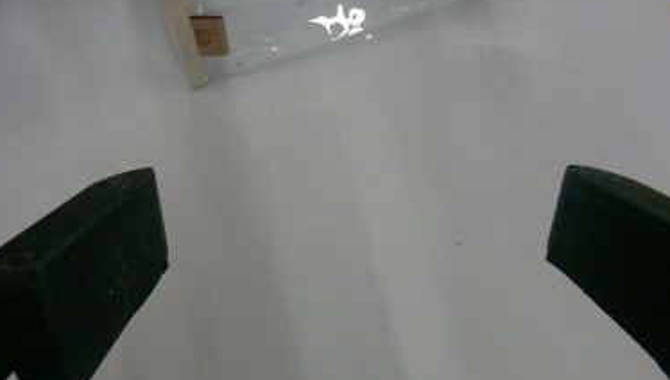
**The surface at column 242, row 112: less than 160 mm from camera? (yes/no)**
No.

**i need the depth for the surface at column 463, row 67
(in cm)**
I'd say 25.9 cm.

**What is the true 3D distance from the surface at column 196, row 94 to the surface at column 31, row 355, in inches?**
~8.7 in

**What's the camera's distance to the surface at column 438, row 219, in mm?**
Its depth is about 240 mm.

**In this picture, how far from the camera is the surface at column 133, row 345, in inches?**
Approximately 8.9 in.

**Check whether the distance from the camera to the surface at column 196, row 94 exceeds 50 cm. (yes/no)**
No.

